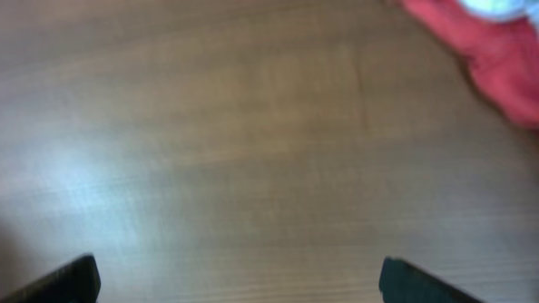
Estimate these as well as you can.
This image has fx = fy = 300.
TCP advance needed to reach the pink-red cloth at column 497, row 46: 19.6 cm.
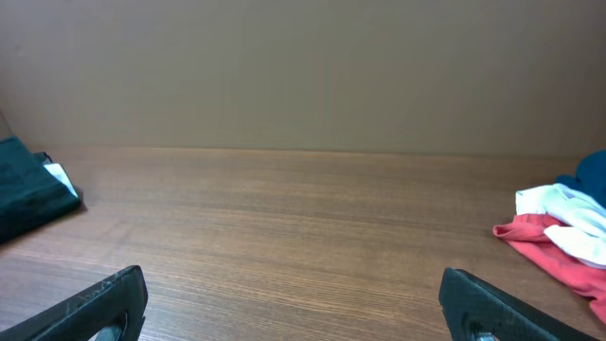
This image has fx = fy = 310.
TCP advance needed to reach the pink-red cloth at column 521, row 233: 22.0 cm.
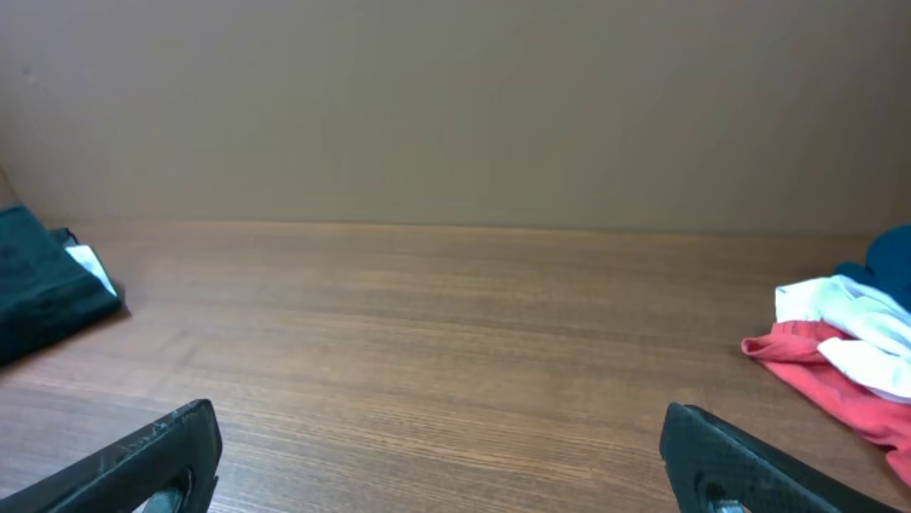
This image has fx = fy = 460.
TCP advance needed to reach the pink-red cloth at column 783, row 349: 22.1 cm.
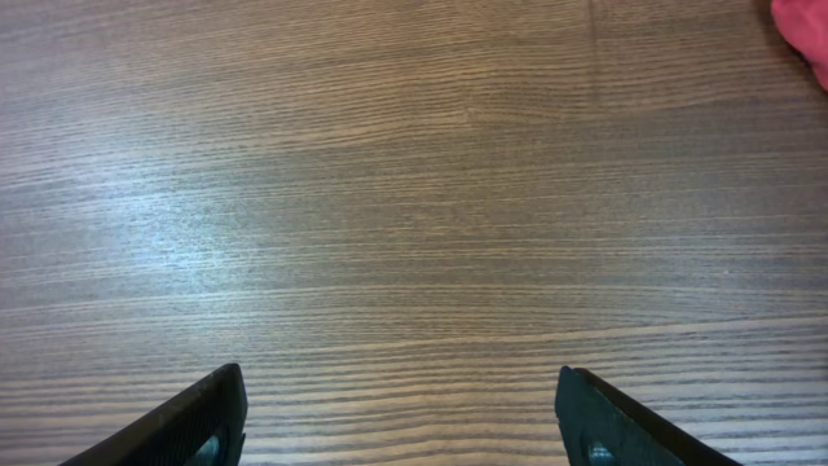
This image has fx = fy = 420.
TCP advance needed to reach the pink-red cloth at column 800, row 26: 17.7 cm.
